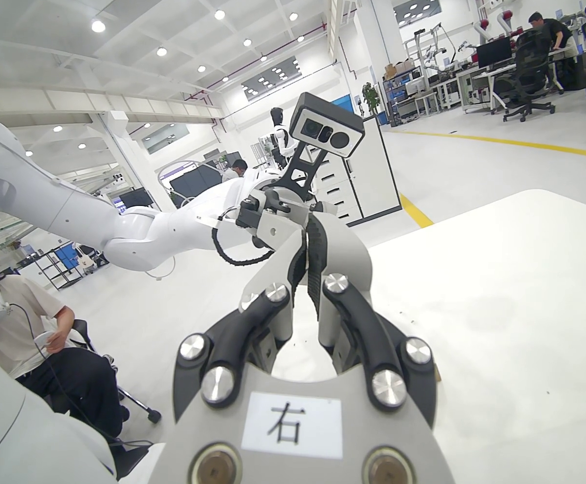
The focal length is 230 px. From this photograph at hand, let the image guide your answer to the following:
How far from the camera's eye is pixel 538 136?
228.7 cm

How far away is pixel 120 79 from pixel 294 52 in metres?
4.290

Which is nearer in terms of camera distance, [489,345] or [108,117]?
[489,345]

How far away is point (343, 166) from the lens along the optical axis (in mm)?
2242

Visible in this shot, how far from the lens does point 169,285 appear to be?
3.365 m

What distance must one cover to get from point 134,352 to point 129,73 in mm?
5367

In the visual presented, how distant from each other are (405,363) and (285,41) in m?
7.818

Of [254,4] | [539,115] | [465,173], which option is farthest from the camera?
[254,4]

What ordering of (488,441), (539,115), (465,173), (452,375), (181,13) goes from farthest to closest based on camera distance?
(181,13), (539,115), (465,173), (452,375), (488,441)

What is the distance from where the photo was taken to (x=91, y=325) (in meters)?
3.167

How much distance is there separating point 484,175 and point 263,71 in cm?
624.4

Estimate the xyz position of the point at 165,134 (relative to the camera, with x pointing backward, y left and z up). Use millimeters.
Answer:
(-6137, 3496, 2962)

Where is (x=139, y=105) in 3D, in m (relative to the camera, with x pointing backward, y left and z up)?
(-5.025, 3.528, 3.152)

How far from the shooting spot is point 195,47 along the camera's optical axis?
4646 mm

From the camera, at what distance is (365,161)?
86.88 inches

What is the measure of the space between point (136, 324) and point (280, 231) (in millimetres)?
3229

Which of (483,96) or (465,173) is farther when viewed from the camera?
(483,96)

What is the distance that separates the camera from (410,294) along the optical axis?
1.209 ft

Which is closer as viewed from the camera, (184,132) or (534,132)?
(534,132)

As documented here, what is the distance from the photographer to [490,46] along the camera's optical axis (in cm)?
330.1

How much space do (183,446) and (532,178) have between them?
8.830 feet

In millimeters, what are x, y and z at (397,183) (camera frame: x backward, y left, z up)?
(-3006, -1391, 774)

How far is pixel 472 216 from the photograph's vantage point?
0.457 metres
